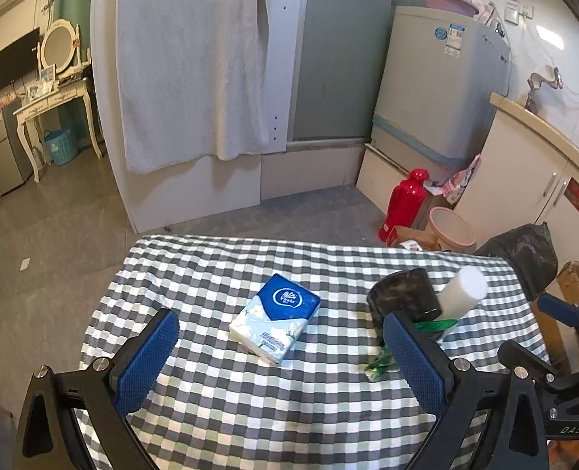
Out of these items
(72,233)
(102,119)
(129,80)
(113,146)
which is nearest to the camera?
(129,80)

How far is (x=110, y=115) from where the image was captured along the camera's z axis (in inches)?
23.20

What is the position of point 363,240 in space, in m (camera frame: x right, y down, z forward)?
(0.334, 0.025, 1.088)

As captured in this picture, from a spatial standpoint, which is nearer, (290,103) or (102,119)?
(102,119)

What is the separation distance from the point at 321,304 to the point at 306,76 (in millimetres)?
980

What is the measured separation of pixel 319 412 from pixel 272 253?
175mm

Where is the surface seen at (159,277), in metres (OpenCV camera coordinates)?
(-0.134, 0.044, 0.231)

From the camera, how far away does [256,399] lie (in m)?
0.165

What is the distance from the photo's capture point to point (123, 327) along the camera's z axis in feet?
0.587

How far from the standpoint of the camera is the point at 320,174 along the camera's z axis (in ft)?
4.161

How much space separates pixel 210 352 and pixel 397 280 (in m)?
0.173

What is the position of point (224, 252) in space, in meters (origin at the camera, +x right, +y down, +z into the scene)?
(-0.073, 0.020, 0.273)

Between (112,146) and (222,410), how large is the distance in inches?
35.02

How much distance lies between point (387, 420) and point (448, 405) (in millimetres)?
157

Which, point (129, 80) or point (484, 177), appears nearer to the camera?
point (129, 80)

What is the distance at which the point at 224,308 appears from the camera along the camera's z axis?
226mm

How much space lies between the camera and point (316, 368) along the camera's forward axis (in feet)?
0.629

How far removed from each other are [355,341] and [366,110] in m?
1.204

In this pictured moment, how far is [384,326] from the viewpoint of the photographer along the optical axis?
10.6 cm

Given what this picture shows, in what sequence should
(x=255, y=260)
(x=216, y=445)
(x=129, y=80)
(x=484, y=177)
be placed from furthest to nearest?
(x=484, y=177), (x=129, y=80), (x=255, y=260), (x=216, y=445)

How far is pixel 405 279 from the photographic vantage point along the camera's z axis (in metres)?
0.198

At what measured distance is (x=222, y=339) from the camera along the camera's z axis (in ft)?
0.663

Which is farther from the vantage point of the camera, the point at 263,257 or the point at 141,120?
the point at 141,120
